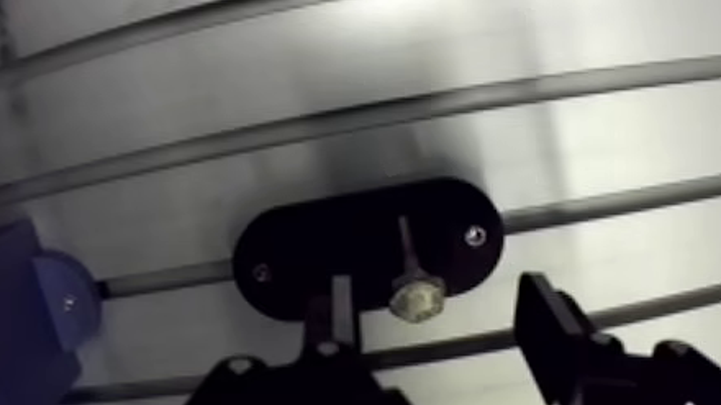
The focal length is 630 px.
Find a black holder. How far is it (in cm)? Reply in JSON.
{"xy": [302, 250], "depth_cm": 23.4}
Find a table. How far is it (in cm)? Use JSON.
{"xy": [294, 68], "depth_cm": 22.7}
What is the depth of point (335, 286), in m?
0.174
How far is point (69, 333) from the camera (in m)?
0.256
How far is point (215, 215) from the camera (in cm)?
24.5
